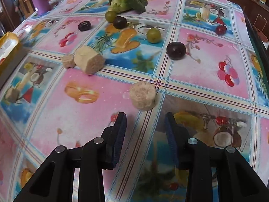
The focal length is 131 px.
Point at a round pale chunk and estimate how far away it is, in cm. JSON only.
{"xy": [143, 96], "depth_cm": 13.2}
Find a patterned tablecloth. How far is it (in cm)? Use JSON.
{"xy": [198, 72], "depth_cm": 16.9}
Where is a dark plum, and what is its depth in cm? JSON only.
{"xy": [176, 50], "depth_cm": 17.0}
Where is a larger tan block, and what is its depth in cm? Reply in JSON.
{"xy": [90, 62], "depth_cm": 14.9}
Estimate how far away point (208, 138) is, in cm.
11.9
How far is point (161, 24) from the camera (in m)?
0.237
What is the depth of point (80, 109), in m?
0.140
